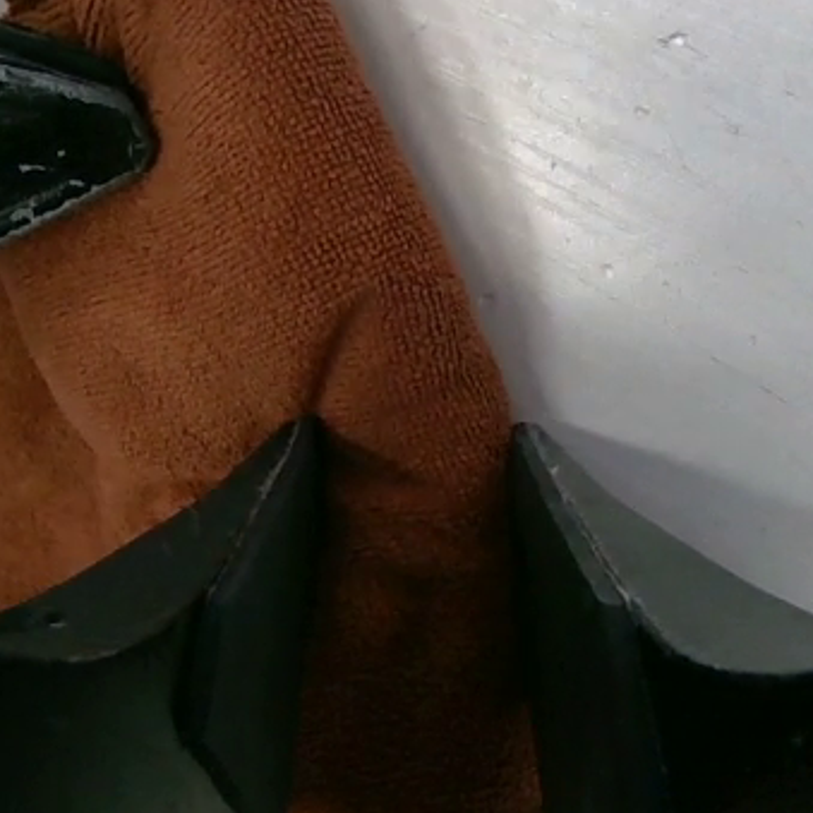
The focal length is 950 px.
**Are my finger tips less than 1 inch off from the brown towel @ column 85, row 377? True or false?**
False

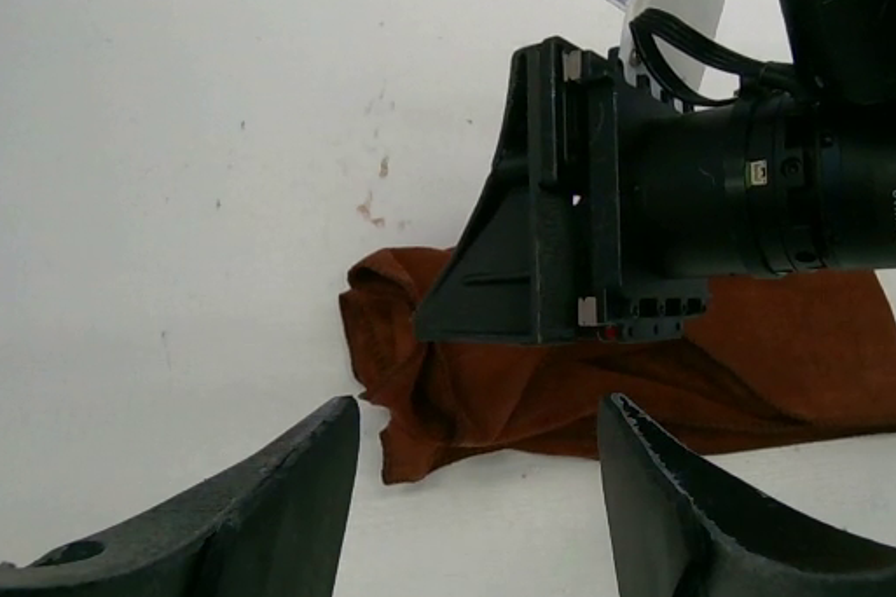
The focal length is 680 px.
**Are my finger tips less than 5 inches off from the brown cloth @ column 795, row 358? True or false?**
False

